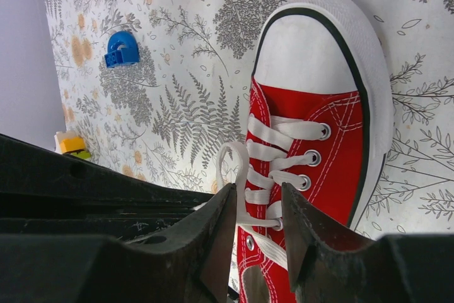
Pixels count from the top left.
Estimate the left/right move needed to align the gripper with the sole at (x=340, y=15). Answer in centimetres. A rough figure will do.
right 4 cm
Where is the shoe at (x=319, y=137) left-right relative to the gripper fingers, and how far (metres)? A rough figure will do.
right 0.03 m
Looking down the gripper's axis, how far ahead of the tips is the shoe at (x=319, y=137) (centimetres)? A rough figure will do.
2 cm
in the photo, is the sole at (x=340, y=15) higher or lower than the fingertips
higher
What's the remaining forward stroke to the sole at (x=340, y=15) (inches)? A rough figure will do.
2 in
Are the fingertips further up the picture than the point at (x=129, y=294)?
yes
